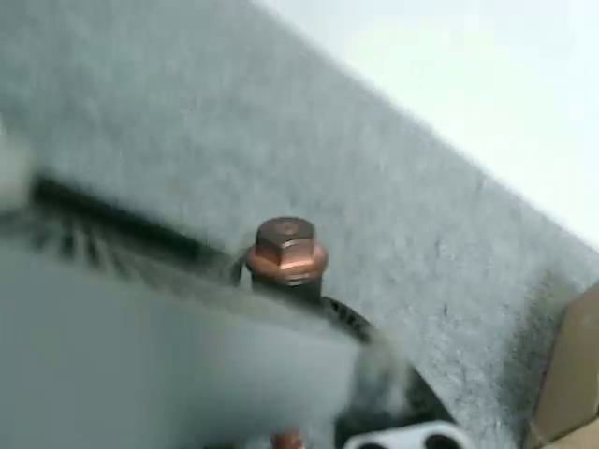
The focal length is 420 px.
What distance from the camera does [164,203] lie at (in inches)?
9.87

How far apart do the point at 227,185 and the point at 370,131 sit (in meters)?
0.181

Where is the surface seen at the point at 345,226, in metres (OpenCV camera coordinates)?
(0.024, 0.001, 0.294)

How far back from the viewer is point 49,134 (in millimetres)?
258

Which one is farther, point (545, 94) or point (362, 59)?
point (362, 59)

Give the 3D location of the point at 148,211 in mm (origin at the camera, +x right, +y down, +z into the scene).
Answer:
(-93, -7, 242)

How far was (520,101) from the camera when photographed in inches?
15.57

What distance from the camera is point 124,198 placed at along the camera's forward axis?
0.797ft

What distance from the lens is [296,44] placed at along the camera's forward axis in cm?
49.1

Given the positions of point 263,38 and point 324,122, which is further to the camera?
point 263,38

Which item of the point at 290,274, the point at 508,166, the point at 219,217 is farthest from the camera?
the point at 508,166

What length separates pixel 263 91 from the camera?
0.388 metres

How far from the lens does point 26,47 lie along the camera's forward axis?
312mm

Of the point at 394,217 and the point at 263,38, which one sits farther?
the point at 263,38

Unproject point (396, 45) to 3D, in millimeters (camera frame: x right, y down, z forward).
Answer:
(89, -187, 441)

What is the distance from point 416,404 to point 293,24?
508 millimetres

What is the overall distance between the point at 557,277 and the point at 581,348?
109mm

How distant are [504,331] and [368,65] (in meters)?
0.320

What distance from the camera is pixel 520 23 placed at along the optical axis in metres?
0.372

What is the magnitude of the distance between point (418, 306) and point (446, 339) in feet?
0.082

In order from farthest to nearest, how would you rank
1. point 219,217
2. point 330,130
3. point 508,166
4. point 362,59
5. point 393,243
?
1. point 362,59
2. point 508,166
3. point 330,130
4. point 393,243
5. point 219,217

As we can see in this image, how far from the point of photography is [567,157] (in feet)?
1.284

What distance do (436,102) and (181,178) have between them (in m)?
0.290
